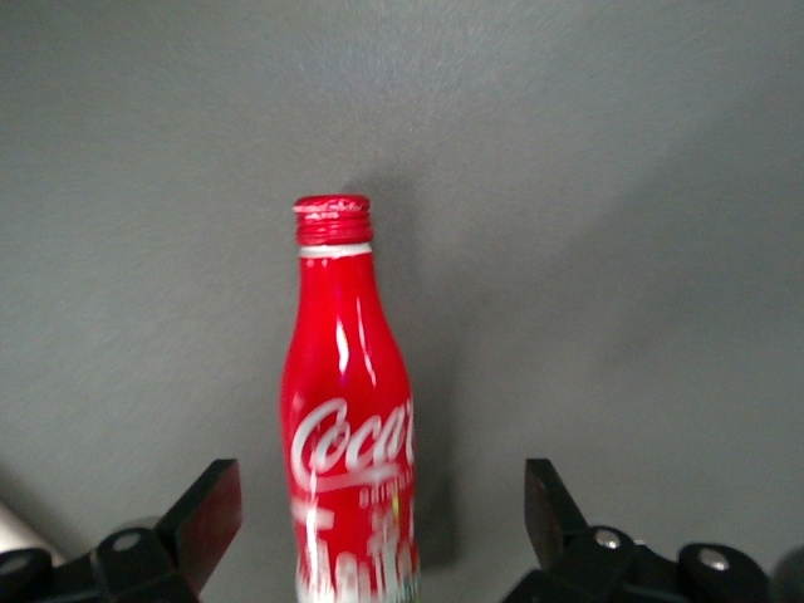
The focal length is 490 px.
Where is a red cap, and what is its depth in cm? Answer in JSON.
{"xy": [333, 215], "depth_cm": 16.4}
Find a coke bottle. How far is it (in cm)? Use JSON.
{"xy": [348, 415], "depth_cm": 16.1}
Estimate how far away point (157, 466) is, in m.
0.22
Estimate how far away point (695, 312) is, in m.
0.22
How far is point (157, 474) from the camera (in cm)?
22.2
